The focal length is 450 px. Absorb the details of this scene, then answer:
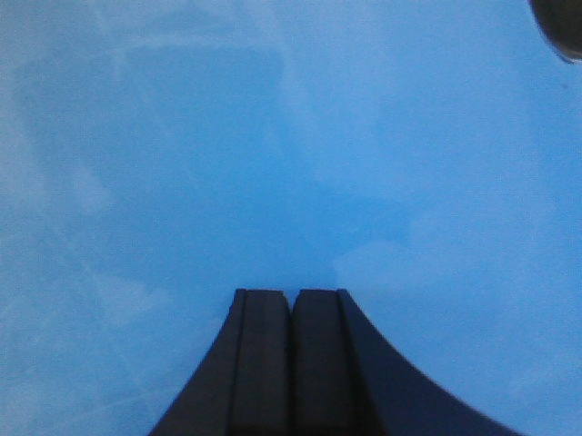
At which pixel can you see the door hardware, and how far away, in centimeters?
[559,24], 12.4 centimeters

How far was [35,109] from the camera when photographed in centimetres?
11.6

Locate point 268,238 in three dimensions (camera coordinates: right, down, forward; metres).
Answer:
(-0.006, 0.010, 0.122)

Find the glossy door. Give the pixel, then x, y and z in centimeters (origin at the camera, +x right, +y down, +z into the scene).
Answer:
[272, 145], at (-0.5, -1.5, 12.1)

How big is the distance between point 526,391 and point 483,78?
0.092 meters

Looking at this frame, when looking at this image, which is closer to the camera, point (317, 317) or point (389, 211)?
point (317, 317)

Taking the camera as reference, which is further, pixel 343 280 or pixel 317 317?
pixel 343 280

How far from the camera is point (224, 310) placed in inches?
4.84

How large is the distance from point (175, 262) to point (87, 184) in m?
0.030

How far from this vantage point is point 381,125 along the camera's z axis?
0.124 metres

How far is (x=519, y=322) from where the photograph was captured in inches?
5.19

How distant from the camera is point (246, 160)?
0.121 meters

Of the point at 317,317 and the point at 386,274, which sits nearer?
the point at 317,317

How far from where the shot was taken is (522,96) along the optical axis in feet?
0.414

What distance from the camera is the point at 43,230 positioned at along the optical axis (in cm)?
11.8

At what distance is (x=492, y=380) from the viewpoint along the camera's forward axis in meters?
0.132

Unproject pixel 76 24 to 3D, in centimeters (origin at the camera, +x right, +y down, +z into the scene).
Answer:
(-5.4, -4.5, 11.5)

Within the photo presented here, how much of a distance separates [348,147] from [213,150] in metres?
0.037

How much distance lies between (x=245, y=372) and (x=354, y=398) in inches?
0.76
